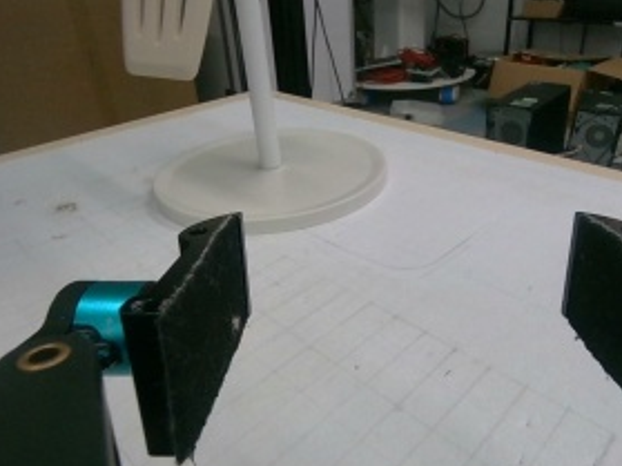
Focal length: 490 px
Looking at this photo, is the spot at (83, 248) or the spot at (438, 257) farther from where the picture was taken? The spot at (83, 248).
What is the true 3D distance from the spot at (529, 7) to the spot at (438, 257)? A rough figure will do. Approx. 312 centimetres.
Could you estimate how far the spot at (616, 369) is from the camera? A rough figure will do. Approx. 8 centimetres.
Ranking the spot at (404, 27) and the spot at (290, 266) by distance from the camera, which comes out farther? The spot at (404, 27).
